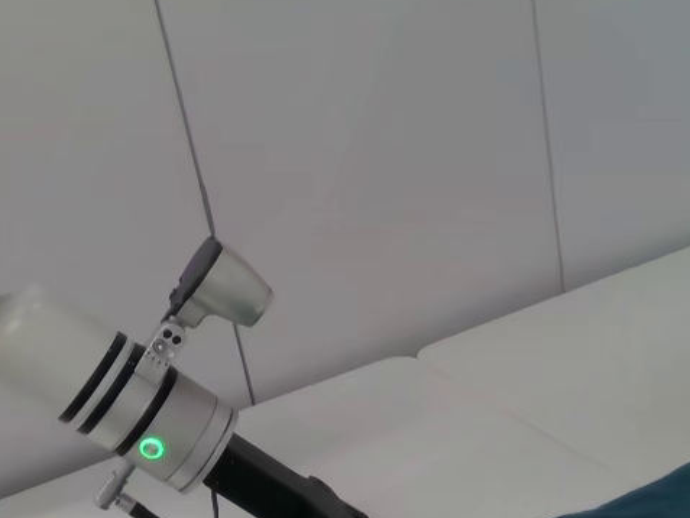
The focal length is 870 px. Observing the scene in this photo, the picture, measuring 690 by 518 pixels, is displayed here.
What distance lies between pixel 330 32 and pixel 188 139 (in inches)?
6.67

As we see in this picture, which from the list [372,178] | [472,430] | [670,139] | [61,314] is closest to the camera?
[61,314]

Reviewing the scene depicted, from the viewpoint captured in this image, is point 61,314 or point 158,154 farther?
point 158,154

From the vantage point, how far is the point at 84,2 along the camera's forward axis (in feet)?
2.401

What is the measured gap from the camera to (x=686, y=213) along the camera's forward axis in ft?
3.623

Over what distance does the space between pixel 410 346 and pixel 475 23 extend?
0.348m

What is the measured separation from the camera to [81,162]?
2.504 feet

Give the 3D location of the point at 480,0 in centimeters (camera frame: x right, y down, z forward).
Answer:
(13.6, -26.0, 89.4)

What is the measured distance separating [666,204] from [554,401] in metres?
0.410

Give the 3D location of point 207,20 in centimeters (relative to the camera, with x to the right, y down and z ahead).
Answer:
(-12.2, -21.1, 78.0)

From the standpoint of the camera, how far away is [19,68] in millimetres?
723

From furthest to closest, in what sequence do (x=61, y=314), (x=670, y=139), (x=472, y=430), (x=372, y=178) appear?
1. (x=670, y=139)
2. (x=372, y=178)
3. (x=472, y=430)
4. (x=61, y=314)

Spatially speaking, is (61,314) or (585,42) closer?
(61,314)

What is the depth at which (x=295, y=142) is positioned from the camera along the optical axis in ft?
2.775

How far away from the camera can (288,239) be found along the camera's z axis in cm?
87.0

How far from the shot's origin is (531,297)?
1034 mm

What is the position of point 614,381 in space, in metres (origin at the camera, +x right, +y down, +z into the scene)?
(0.243, 0.111, 0.802)

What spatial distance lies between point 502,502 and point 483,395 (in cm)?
17.3

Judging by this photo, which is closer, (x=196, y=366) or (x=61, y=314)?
(x=61, y=314)

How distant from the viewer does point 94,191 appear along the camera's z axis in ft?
2.542

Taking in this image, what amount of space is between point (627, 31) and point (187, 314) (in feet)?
2.250

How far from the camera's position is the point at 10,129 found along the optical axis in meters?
0.733

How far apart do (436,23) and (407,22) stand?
33 mm
